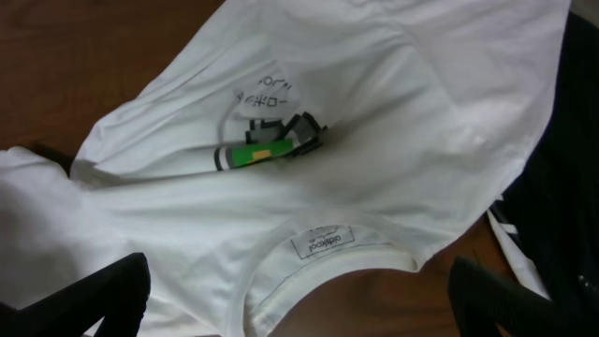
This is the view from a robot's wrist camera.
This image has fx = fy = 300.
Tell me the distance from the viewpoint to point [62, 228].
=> It's 314 mm away.
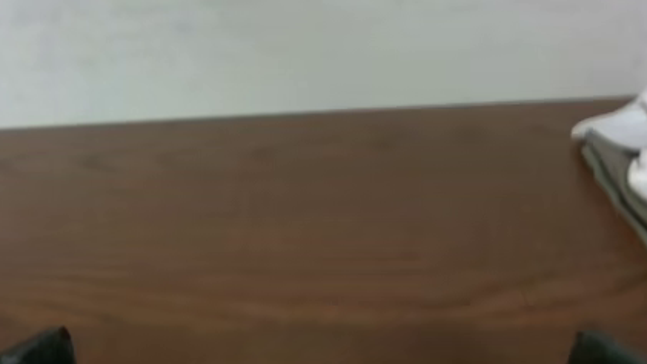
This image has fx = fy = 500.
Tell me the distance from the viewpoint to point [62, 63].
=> It's 601 mm away.
